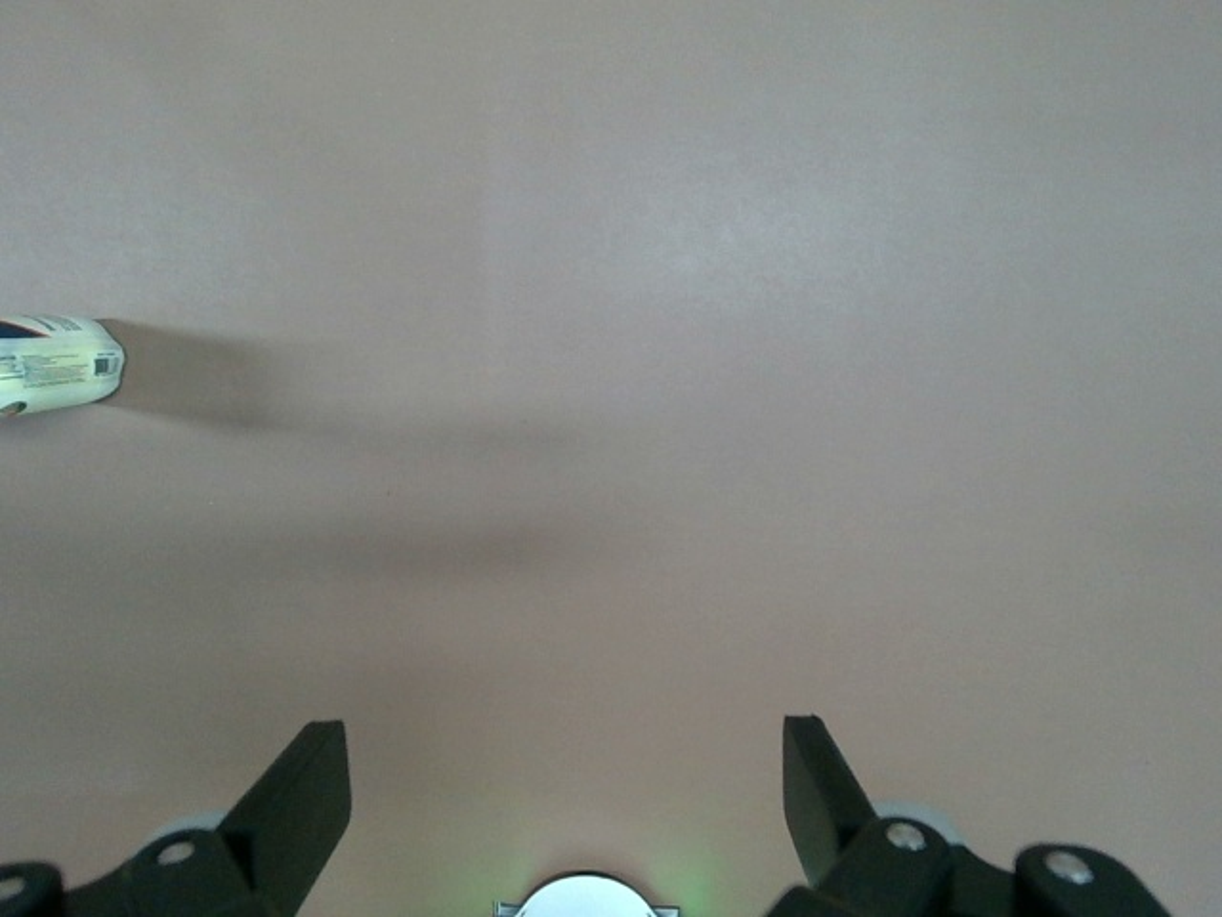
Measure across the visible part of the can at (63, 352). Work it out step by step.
Real span ≈ 7.2 cm
Opposite edges: (63, 318), (63, 407)
Span in pixels = 407 − 318 = 89 px
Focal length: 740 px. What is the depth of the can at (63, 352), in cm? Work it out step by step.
Depth = focal length × real span ÷ span in pixels = 740 × 7.2 ÷ 89 = 59.9 cm
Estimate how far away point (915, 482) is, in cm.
65.4
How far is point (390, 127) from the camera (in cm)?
59.5
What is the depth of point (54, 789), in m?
0.721
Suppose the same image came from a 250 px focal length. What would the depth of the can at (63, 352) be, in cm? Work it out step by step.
Depth = focal length × real span ÷ span in pixels = 250 × 7.2 ÷ 89 = 20.2 cm
